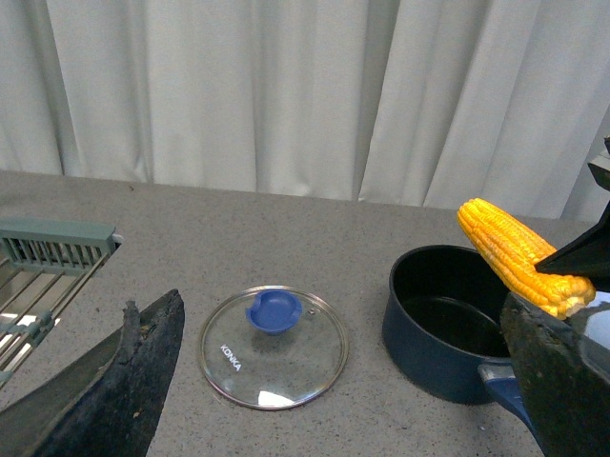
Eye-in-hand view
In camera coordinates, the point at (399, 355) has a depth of 16.0 in.
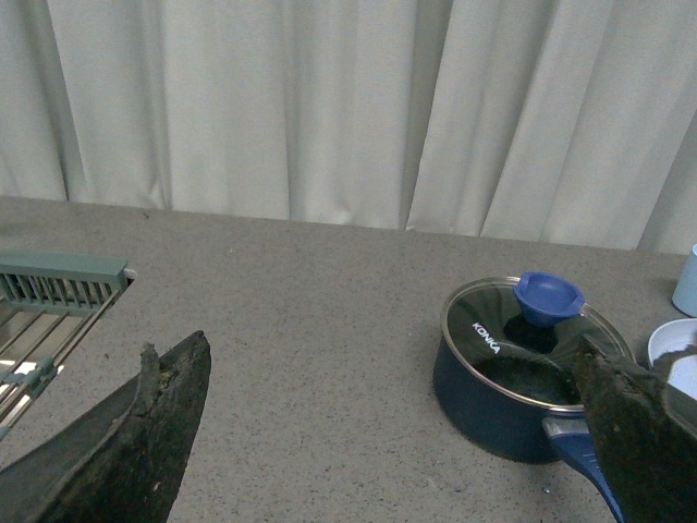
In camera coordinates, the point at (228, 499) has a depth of 13.4 in.
